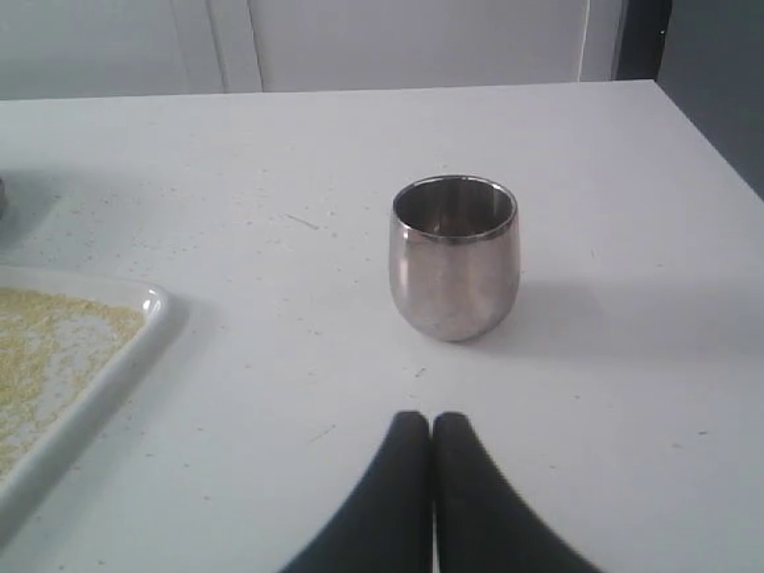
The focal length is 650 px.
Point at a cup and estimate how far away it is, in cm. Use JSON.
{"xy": [453, 223], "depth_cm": 37.5}
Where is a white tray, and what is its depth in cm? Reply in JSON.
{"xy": [60, 442], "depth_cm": 30.7}
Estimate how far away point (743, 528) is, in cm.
26.4
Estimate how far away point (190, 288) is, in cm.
40.2
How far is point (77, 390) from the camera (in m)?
0.333
